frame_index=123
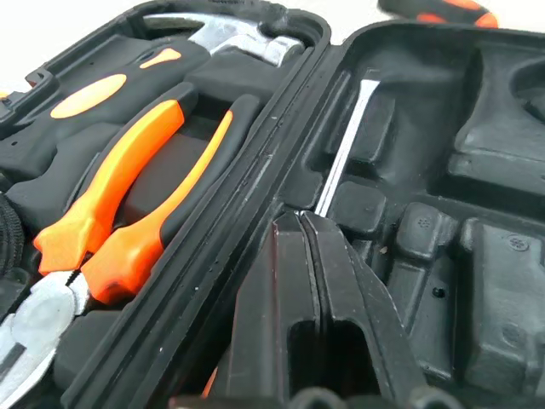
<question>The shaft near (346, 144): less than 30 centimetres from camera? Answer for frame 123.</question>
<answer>Yes.</answer>
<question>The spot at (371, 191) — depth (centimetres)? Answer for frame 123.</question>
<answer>The camera is 11.2 centimetres from the spot at (371, 191).</answer>
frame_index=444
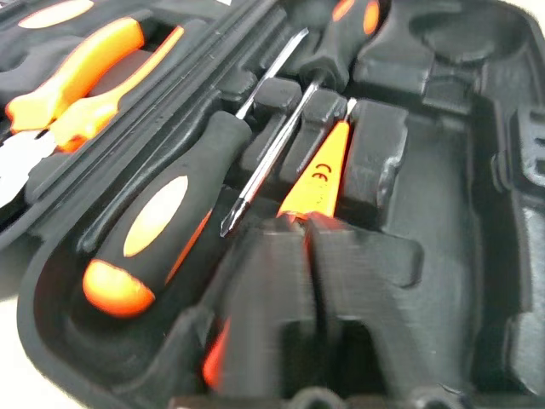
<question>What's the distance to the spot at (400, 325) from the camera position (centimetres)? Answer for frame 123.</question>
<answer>The camera is 5.9 centimetres from the spot at (400, 325).</answer>
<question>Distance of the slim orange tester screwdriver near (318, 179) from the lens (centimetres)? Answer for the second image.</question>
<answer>10.9 centimetres.</answer>
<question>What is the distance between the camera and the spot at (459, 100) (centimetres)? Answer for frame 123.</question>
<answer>Close to 14.5 centimetres.</answer>
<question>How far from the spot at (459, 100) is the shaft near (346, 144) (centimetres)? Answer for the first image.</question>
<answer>About 5.9 centimetres, straight-line.</answer>
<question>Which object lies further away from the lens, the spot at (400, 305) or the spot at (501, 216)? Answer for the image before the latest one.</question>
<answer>The spot at (501, 216), by depth.</answer>
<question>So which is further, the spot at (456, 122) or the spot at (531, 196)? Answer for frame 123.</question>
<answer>The spot at (456, 122), it's more distant.</answer>
